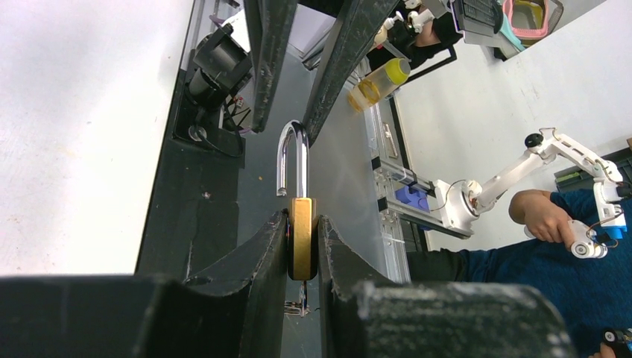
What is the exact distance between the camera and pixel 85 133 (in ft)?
1.363

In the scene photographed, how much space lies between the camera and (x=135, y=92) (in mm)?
484

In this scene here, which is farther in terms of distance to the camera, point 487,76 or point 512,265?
point 487,76

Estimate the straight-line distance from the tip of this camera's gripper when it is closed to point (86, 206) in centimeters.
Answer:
35.7

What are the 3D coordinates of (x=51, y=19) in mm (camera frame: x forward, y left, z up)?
(444, 366, 227)

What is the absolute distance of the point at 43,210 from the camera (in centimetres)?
35.6

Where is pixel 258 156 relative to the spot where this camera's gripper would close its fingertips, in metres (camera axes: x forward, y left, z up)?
(0.448, 0.098, 0.065)

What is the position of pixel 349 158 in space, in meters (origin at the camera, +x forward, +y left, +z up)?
(0.790, -0.085, 0.060)

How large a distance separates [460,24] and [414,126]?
227.3 cm

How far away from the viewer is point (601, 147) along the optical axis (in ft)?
5.672

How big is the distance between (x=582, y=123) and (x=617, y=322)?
1495mm

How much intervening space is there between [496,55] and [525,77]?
1.018 ft

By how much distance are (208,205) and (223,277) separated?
1.427ft

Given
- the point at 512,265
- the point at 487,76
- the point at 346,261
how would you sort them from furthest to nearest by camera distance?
the point at 487,76
the point at 512,265
the point at 346,261

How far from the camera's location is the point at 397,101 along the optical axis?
9.722 ft

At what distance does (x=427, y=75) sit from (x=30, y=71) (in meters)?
2.808

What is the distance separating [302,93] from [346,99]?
0.562 feet

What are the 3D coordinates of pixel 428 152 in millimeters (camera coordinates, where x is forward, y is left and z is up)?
(2572, -910, 243)

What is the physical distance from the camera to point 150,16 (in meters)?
0.562

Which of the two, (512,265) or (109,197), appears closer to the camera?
(109,197)

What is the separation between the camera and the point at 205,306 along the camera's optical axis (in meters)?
0.044

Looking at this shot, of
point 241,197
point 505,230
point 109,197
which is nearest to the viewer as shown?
point 109,197

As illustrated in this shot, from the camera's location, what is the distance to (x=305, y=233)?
12.1 centimetres

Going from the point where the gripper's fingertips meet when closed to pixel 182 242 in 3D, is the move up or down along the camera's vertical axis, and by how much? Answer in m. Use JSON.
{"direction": "down", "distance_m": 0.064}

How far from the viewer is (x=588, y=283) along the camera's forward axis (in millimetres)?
791

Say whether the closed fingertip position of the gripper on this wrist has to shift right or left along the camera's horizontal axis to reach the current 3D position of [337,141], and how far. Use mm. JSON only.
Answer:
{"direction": "right", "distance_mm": 61}

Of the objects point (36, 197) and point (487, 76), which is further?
point (487, 76)
